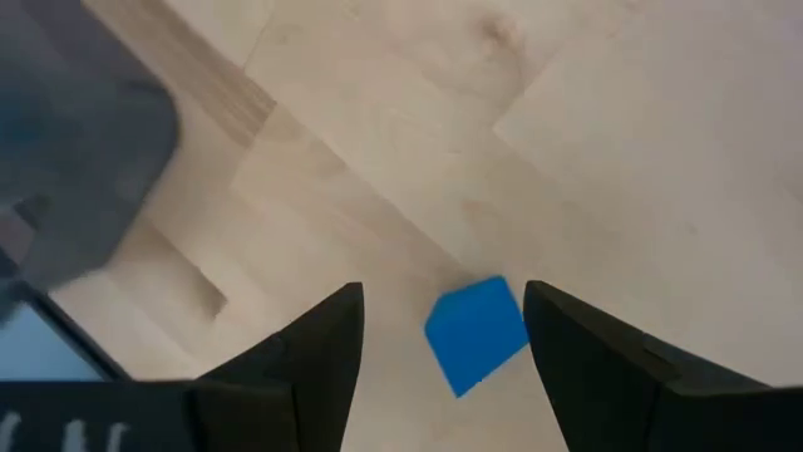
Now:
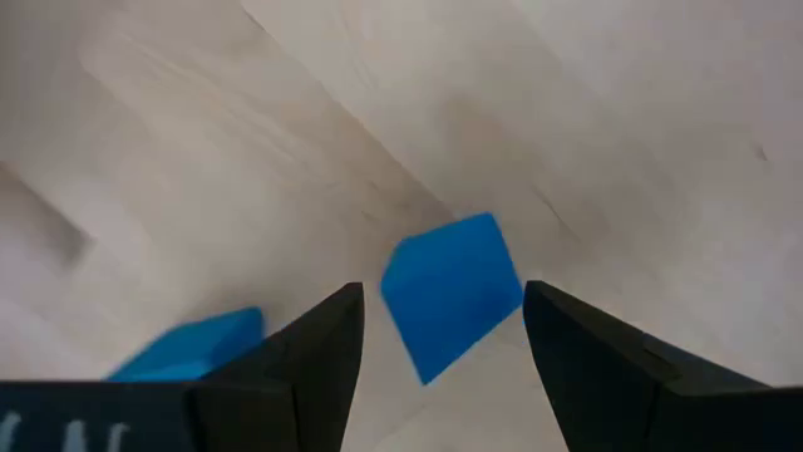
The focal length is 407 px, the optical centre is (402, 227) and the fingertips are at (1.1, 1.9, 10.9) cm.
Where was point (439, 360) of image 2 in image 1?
[468, 380]
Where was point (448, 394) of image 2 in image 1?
[476, 407]
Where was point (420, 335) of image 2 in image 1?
[454, 362]
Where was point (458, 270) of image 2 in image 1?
[478, 316]
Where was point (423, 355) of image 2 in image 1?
[455, 377]
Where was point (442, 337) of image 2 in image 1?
[469, 363]
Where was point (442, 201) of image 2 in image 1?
[467, 267]
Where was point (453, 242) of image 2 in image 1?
[475, 297]
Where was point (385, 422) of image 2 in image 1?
[428, 428]
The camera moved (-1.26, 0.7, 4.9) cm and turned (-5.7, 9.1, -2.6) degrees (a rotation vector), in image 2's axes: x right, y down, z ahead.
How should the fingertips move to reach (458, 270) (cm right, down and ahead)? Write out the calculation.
Match in image 1: (478, 316)
Lens distortion: small
Corrected for the turn = (478, 316) rotated by (5.7, -9.1, 2.6) degrees = (409, 275)
Shift in x = 409 - 458 = -49 px
Pixels from centre = 409 - 402 = 7 px
Depth = (focal length * move right - pixels from centre * move ahead) / shift = (407 * (-1.26) - 7 * 4.9) / (-49) = (-512.82 - 34.3) / (-49) = -547.12 / (-49) = 11.2 cm
Right of the camera = (x - centre x) * depth / focal length = (458 - 402) * 11.2 / 407 = 1.5 cm
Down from the camera = (y - centre y) * depth / focal length = (270 - 227) * 11.2 / 407 = 1.2 cm
From the fingertips = (right, down, depth) - fingertips = (1.5, 1.2, 11.2) - (1.1, 1.9, 10.9) = (0.4, -0.7, 0.3) cm
Between the fingers? yes
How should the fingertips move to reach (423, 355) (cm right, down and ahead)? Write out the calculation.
Match in image 1: (455, 377)
Lens distortion: small
Corrected for the turn = (455, 377) rotated by (5.7, -9.1, 2.6) degrees = (384, 332)
Shift in x = 384 - 423 = -39 px
Pixels from centre = 384 - 402 = -18 px
Depth = (focal length * move right - pixels from centre * move ahead) / shift = (407 * (-1.26) - (-18) * 4.9) / (-39) = (-512.82 - (-88.2)) / (-39) = -424.62 / (-39) = 10.9 cm
Right of the camera = (x - centre x) * depth / focal length = (423 - 402) * 10.9 / 407 = 0.6 cm
Down from the camera = (y - centre y) * depth / focal length = (355 - 227) * 10.9 / 407 = 3.4 cm
From the fingertips = (right, down, depth) - fingertips = (0.6, 3.4, 10.9) - (1.1, 1.9, 10.9) = (-0.5, 1.5, 0.0) cm
Between the fingers? maybe
